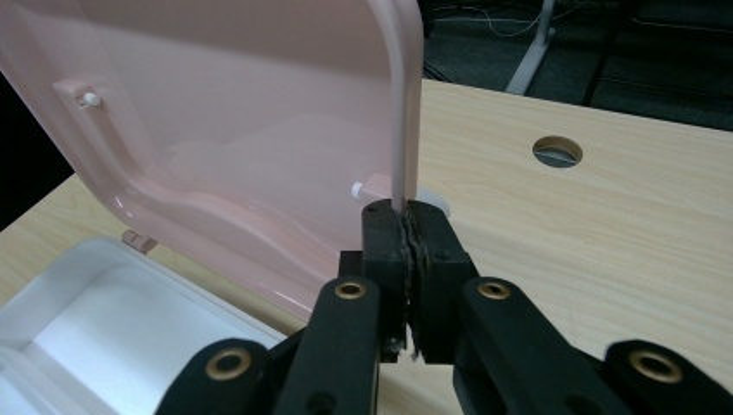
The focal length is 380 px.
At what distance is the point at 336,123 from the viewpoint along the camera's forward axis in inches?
5.59

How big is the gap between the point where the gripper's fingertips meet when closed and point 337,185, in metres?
0.060

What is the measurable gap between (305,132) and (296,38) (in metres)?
0.043

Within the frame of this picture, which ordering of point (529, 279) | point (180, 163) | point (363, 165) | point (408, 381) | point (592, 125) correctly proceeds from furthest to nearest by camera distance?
point (592, 125)
point (529, 279)
point (408, 381)
point (180, 163)
point (363, 165)

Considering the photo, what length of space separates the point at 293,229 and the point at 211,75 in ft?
0.262

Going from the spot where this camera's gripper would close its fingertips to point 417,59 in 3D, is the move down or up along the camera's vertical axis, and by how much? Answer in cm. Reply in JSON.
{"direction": "up", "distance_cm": 3.9}

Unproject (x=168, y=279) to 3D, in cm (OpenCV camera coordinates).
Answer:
(-12.4, 4.5, 23.4)

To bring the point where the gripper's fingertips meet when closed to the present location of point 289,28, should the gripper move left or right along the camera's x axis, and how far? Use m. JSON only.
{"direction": "left", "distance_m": 0.034}

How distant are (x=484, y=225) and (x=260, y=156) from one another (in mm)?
243

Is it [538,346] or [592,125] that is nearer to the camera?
[538,346]

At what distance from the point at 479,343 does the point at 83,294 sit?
270 millimetres

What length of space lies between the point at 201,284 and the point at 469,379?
0.325 meters

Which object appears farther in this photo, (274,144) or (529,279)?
(529,279)

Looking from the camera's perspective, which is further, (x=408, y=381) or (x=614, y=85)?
(x=614, y=85)

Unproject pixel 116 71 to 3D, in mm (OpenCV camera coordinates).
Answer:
(-129, -70, 192)

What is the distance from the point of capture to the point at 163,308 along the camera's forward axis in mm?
228

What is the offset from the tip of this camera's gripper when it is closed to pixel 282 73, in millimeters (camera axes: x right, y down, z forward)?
(-40, -57, 28)

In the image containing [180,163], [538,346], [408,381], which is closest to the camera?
[538,346]

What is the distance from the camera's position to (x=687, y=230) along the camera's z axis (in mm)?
324

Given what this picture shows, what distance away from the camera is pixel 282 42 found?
0.423 feet

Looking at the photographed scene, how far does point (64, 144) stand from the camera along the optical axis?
0.204m

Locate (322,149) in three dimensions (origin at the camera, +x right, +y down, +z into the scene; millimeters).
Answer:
(-18, -24, 159)

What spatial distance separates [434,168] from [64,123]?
1.034 feet

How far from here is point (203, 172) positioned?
0.674 feet

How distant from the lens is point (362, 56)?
110mm

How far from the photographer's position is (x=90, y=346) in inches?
8.60

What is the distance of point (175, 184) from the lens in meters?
0.222
